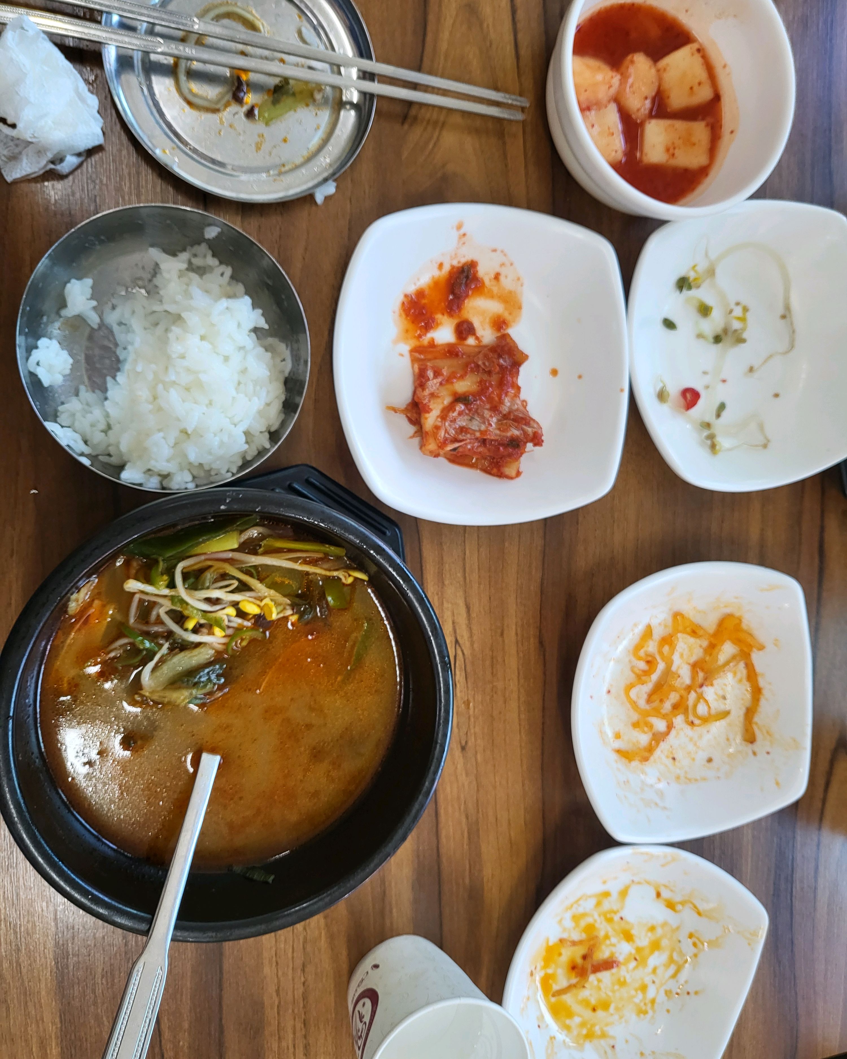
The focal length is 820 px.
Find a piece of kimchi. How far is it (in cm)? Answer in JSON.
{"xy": [472, 406], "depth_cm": 31.6}
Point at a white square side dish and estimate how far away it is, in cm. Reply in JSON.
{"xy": [546, 378], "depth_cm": 33.6}
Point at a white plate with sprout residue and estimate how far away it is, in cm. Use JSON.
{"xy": [718, 728], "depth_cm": 35.5}
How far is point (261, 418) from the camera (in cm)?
28.7
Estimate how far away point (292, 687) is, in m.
0.295
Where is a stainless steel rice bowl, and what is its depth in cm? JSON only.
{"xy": [131, 269], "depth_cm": 28.4}
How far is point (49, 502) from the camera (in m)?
0.287
